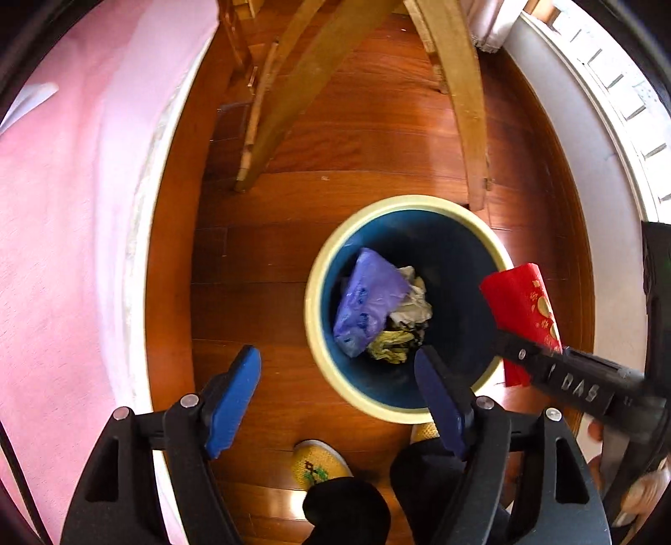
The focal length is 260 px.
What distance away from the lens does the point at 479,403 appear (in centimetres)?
6.9

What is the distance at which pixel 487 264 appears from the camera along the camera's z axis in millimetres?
272

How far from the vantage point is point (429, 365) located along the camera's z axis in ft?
0.307

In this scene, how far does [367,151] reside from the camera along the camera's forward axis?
519 mm

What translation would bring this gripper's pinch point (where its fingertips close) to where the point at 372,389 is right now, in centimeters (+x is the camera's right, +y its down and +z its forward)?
(4.5, 8.9, 15.0)

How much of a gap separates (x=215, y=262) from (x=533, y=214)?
78.8 centimetres

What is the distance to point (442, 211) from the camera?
26.2 centimetres

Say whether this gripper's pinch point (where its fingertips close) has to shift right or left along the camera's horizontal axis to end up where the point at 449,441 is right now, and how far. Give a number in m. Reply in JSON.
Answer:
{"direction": "right", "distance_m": 0.038}

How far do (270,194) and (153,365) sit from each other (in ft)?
1.309

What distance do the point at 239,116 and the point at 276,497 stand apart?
0.951 metres

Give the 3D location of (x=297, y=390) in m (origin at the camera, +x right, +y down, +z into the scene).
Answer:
(-0.073, 0.213, 0.479)

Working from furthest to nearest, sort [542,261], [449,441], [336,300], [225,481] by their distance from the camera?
[542,261] → [225,481] → [336,300] → [449,441]

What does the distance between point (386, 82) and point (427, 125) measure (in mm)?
184

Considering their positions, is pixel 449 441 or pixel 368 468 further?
pixel 368 468

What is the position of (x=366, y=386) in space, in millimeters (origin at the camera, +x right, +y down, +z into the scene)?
(38, 120, 282)

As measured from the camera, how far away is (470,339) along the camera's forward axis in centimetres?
30.9

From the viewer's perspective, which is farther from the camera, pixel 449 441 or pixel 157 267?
pixel 157 267

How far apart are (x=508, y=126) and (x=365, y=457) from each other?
97.9cm

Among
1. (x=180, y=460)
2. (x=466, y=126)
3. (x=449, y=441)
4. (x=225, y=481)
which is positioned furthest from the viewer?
(x=225, y=481)

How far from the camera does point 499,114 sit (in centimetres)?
55.0

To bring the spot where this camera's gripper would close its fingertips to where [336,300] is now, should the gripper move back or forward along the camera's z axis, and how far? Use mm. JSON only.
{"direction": "forward", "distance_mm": 228}

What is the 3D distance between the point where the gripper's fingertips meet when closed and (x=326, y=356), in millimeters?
112

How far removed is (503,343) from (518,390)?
54.7 centimetres

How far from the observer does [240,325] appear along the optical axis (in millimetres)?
485

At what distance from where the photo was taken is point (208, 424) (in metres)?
0.065

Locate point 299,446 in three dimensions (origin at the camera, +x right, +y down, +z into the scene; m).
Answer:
(-0.073, 0.341, 0.460)

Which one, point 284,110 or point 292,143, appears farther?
point 292,143
